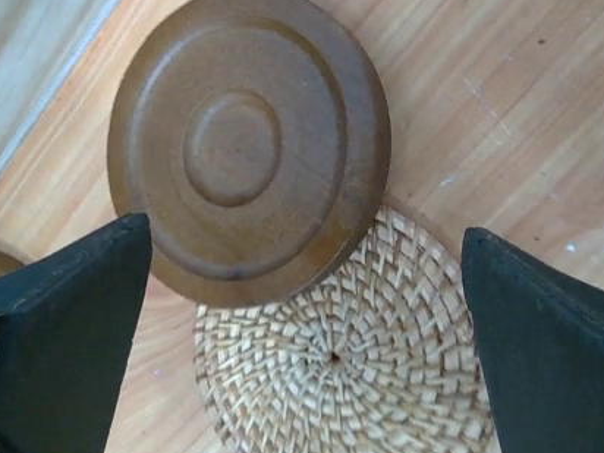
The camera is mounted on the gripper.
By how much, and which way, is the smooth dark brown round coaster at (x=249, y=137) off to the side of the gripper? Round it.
left 2 centimeters
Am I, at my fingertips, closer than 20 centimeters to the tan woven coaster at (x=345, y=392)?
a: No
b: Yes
b
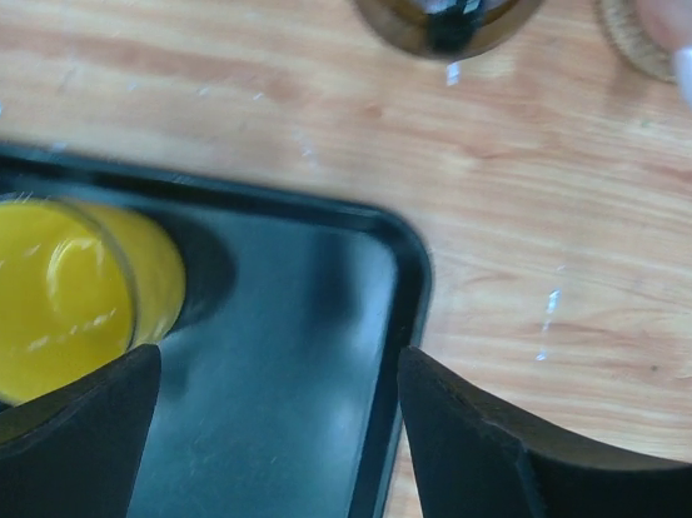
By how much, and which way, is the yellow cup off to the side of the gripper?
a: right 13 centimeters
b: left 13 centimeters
b
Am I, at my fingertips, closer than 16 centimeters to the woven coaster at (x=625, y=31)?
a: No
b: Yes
a
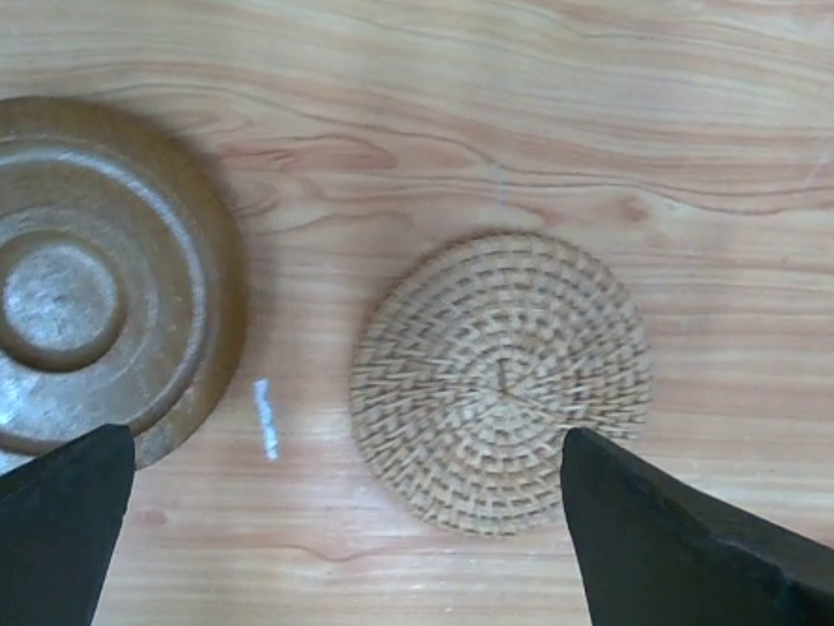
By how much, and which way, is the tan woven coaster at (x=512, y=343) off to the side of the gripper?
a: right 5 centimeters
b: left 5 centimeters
a
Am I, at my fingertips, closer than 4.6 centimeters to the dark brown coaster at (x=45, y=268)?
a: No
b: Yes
a
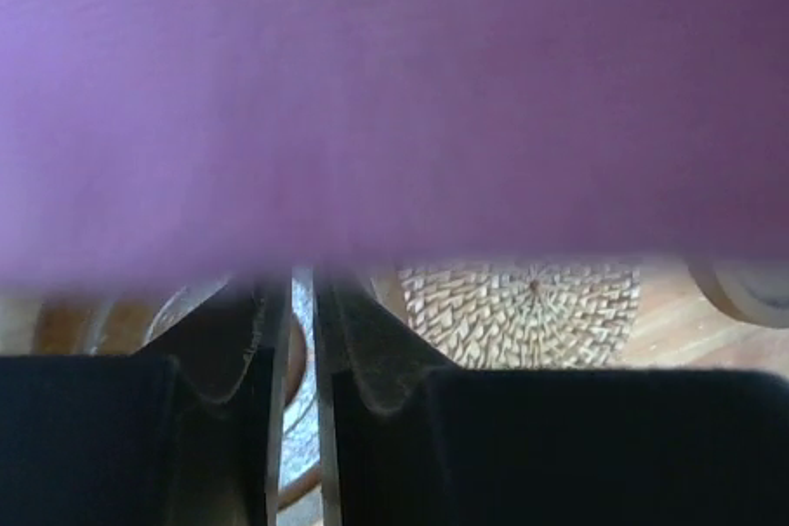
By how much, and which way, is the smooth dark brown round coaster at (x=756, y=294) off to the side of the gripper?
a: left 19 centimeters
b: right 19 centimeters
b
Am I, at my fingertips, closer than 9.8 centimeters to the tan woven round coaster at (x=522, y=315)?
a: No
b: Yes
a
